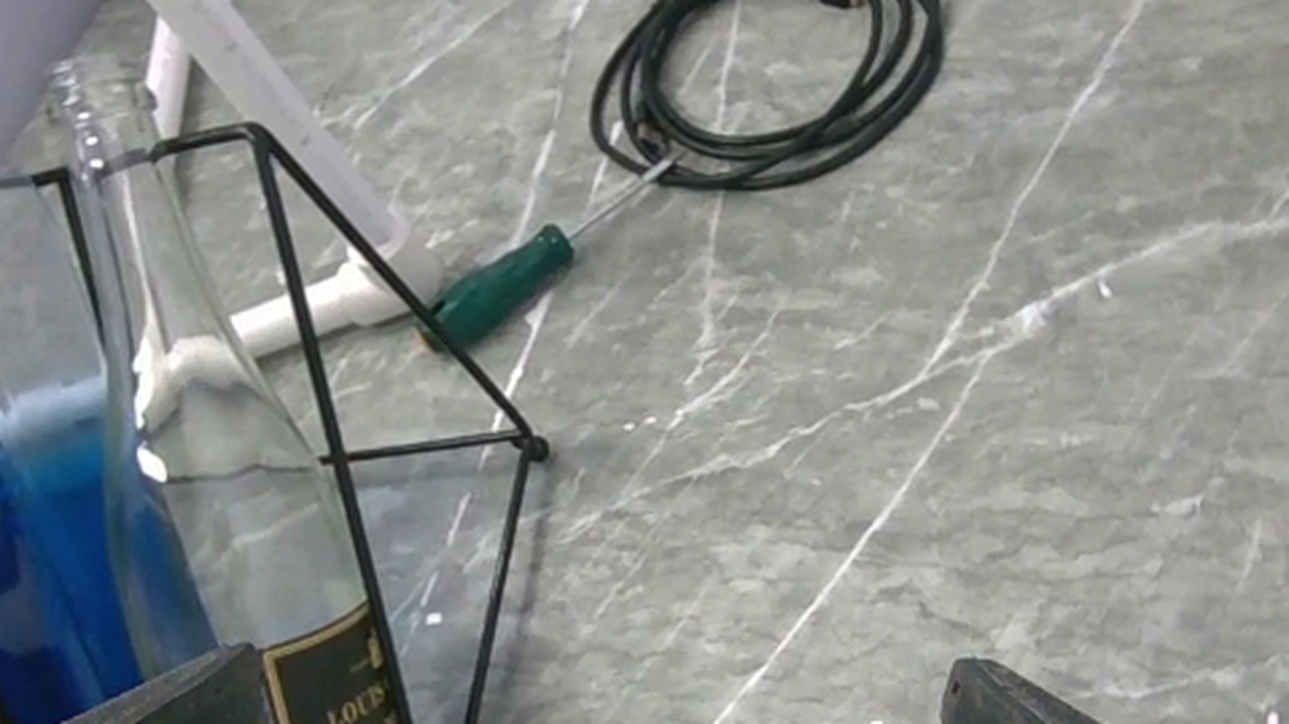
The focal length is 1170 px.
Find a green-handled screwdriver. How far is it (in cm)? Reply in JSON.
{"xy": [491, 294], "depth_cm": 57.0}
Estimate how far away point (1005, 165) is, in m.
0.517
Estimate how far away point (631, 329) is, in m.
0.552
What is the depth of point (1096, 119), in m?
0.511
